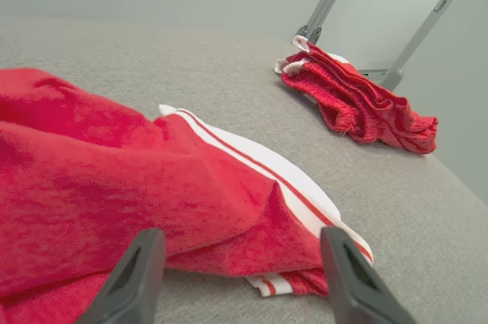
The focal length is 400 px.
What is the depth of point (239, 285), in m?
0.21
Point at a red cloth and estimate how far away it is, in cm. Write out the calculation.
Location: (367, 113)
Edge pixels: (341, 132), (372, 82)
Apparent size = √((372 − 341)² + (132 − 82)²) = 59 px
Actual size ≈ 5.6 cm
Distance = focal length × actual size / apparent size = 400 × 5.6 / 59 = 38.0 cm
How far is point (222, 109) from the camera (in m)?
0.33
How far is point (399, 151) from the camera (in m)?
0.45
